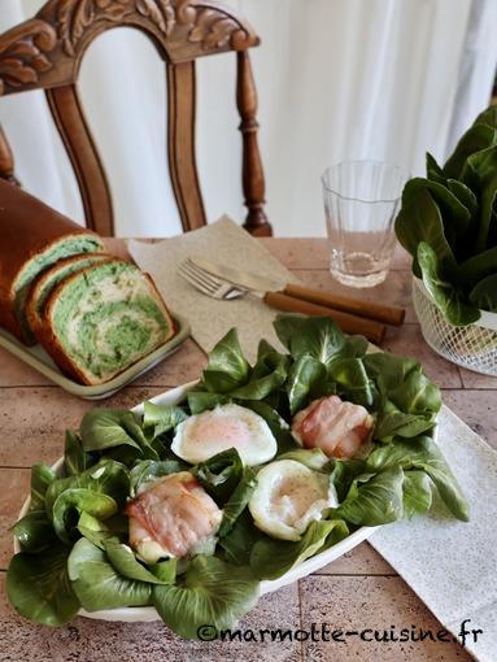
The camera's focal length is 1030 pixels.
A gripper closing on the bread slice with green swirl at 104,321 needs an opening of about 0.107 m.
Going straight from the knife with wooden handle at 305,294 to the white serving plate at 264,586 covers 0.345 m.
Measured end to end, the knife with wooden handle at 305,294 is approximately 0.199 m.
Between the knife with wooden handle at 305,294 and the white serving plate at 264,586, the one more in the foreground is the white serving plate.
